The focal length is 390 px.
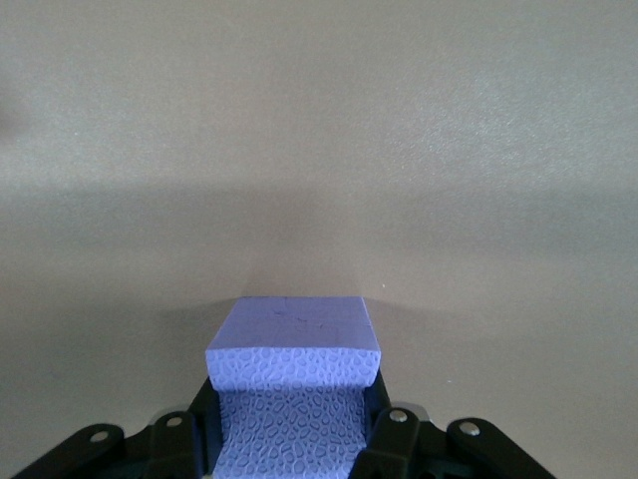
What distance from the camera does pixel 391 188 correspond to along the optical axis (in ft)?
0.588

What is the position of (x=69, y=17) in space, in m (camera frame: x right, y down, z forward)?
(-0.110, -0.098, 0.167)

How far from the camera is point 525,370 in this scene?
0.637ft

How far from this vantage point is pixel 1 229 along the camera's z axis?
0.599 ft

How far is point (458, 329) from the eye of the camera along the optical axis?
0.625ft

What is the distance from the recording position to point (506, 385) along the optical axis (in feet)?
0.641

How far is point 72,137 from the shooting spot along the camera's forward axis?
0.176m

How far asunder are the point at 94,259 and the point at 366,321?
133 mm

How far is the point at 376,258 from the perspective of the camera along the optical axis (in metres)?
0.184

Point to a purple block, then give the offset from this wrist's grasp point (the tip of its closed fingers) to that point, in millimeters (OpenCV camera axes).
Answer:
(293,370), offset (2, -17, -36)

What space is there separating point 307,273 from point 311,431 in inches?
2.93

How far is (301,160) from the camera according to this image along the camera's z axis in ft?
0.580

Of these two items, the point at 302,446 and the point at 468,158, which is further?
the point at 468,158

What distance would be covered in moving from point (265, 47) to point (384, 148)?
0.069m

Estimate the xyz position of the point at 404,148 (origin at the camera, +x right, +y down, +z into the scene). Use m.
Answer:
(0.038, -0.042, 0.176)

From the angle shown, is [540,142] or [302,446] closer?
[302,446]

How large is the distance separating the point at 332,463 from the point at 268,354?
42mm

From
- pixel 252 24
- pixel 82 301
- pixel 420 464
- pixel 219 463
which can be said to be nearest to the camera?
pixel 420 464
